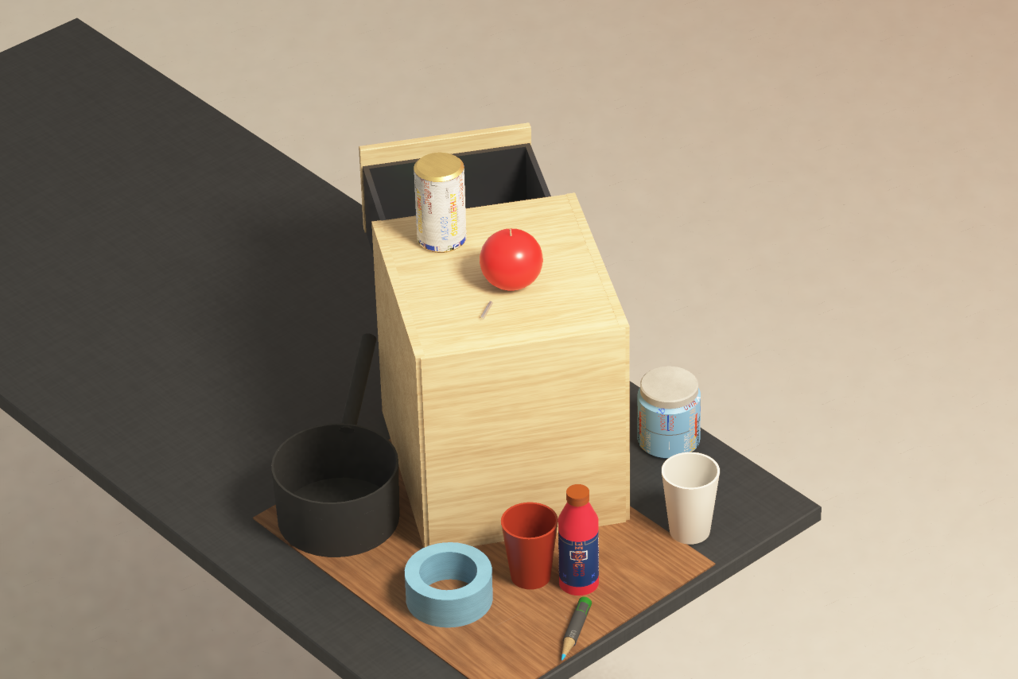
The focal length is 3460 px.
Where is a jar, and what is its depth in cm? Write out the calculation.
Position in the image: (669, 412)
Edge pixels: (669, 366), (669, 457)
Apparent span = 457 - 366 = 91 px
Real span ≈ 12.4 cm
Distance = focal length × real span / apparent span = 3460 × 12.4 / 91 = 471.5 cm
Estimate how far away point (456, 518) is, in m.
4.589
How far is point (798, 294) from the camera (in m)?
6.394
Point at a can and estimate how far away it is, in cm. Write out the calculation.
Position in the image: (440, 202)
Edge pixels: (438, 152), (441, 252)
Apparent span = √((441 - 438)² + (252 - 152)²) = 100 px
Real span ≈ 13.4 cm
Distance = focal length × real span / apparent span = 3460 × 13.4 / 100 = 463.6 cm
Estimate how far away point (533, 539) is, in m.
4.484
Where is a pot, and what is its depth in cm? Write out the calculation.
Position in the image: (338, 479)
Edge pixels: (274, 454), (389, 441)
Apparent span = √((389 - 274)² + (454 - 441)²) = 116 px
Real span ≈ 15.5 cm
Distance = focal length × real span / apparent span = 3460 × 15.5 / 116 = 462.3 cm
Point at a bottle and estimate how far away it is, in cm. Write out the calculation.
Position in the image: (578, 543)
Edge pixels: (558, 539), (598, 539)
Apparent span = 598 - 558 = 40 px
Real span ≈ 5.2 cm
Distance = focal length × real span / apparent span = 3460 × 5.2 / 40 = 449.8 cm
